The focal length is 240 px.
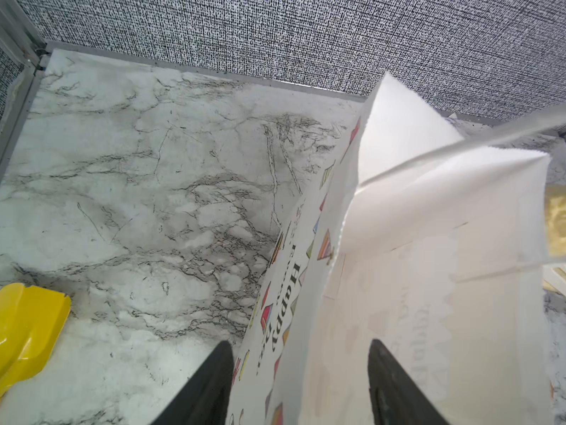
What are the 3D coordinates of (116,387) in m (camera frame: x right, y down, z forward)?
(-0.185, 0.184, 0.276)

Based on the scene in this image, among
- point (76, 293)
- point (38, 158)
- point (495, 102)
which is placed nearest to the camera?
point (76, 293)

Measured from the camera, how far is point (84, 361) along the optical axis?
280 millimetres

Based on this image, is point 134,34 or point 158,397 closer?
point 158,397

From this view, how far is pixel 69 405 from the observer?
266 millimetres

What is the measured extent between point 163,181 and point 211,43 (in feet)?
0.81

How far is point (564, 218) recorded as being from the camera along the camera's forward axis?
8.14 inches

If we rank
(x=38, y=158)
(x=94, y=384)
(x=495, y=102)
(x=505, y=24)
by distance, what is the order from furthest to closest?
(x=495, y=102) → (x=505, y=24) → (x=38, y=158) → (x=94, y=384)

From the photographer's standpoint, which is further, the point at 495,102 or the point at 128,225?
the point at 495,102

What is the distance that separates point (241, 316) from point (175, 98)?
341 millimetres

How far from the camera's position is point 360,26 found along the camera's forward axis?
1.312 ft

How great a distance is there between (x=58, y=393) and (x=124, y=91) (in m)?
0.38

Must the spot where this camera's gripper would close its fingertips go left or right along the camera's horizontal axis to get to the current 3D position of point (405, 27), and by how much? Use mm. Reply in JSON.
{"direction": "right", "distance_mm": 205}

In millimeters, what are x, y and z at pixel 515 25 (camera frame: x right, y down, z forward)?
(402, -302, 387)

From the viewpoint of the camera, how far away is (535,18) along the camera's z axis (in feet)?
1.24

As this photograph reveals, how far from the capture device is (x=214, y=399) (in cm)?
7.4

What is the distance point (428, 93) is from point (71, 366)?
28.56 inches

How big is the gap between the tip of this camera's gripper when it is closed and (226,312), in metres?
0.25

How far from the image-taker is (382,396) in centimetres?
7.2

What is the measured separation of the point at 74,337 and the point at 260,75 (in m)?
0.47

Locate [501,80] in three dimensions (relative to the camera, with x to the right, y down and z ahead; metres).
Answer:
(0.465, -0.262, 0.475)

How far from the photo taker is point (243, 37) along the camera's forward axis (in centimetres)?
42.1

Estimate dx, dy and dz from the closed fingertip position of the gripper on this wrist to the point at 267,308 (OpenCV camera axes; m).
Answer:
(-0.017, 0.018, 0.095)

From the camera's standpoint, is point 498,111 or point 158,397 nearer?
point 158,397

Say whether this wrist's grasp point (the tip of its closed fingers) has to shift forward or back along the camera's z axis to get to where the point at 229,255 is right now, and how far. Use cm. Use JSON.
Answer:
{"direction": "forward", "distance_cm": 24.9}

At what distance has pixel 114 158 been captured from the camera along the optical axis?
36.1 centimetres

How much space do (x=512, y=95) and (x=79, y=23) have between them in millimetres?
847
